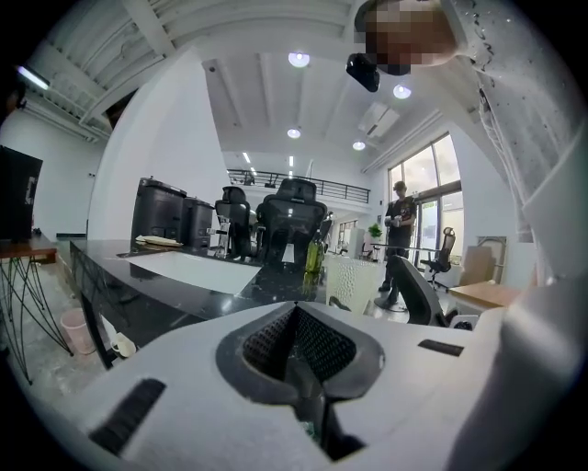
the point at 303,292 depth estimate: 33.5 cm
far object the point at 400,315 vs the point at 283,293: The point at 400,315
true distance the point at 402,184 to the point at 183,324: 249.6 cm
point-to-point distance the point at 400,224–the point at 400,315: 112.2 cm
distance camera to the point at 283,275: 45.7 cm
